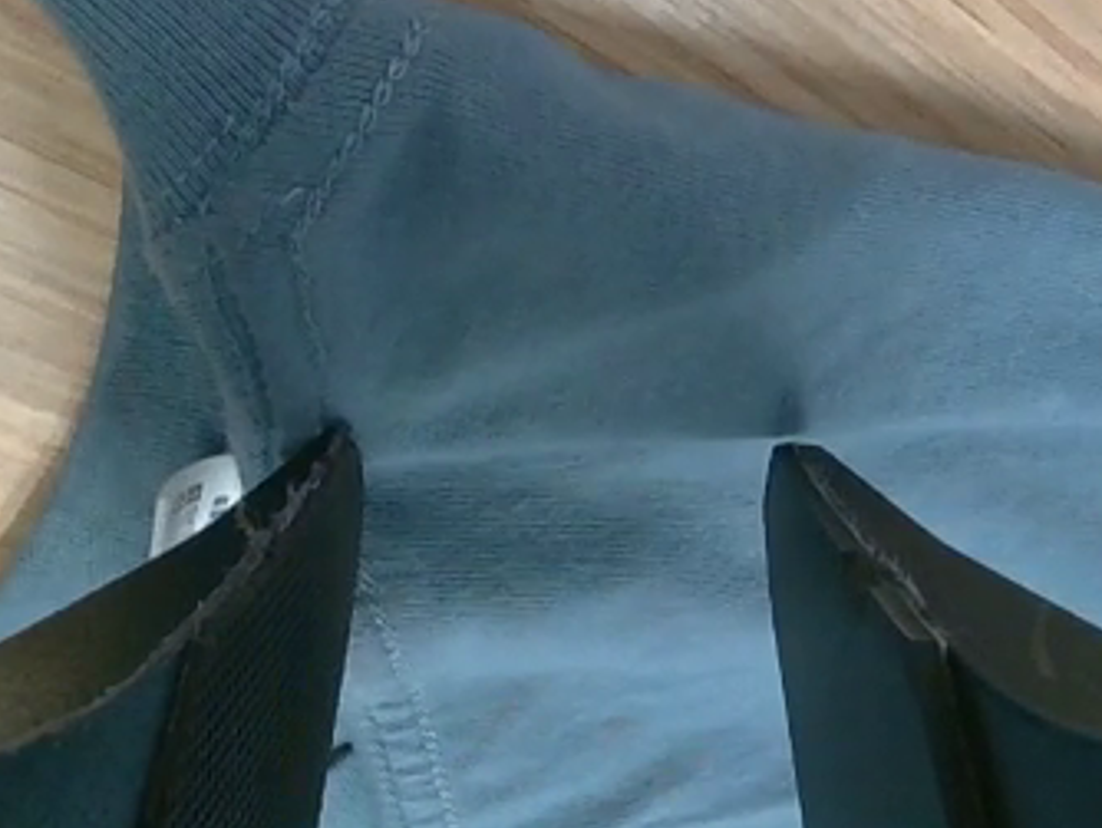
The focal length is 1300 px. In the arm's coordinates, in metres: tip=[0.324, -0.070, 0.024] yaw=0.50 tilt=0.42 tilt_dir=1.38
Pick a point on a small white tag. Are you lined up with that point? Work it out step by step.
Small white tag: at (206, 476)
Where the gripper would land: (552, 417)
Error right in the image ≈ -0.041 m
Error up in the image ≈ -0.002 m
Image right, in the arm's axes = (cos(yaw), sin(yaw)) = (cos(0.50), sin(0.50)) = (0.878, 0.479)
Image up, in the arm's axes = (-sin(yaw), cos(yaw)) = (-0.479, 0.878)
Move = error right × image right + error up × image up = -0.041 × (0.878, 0.479) + (-0.002) × (-0.479, 0.878) = (-0.035, -0.021) m
Goal = tip + move = (0.324, -0.070) + (-0.035, -0.021) = (0.289, -0.091) m
Length of the move = √((-0.035)² + (-0.021)²) = 0.041 m
Lined up (within 0.02 m)? 0.041 ≥ 0.02, so no
